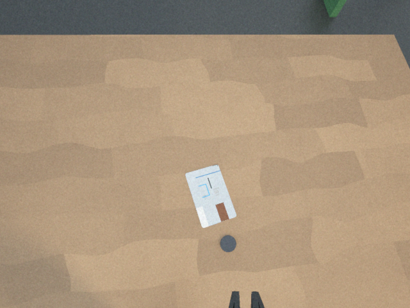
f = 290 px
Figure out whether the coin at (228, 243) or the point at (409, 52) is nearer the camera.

coin at (228, 243)

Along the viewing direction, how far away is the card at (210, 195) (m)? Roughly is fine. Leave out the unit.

0.43

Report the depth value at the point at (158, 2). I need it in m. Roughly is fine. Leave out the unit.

1.48

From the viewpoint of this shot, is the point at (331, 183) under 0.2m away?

no

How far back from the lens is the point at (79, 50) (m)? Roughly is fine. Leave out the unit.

0.51

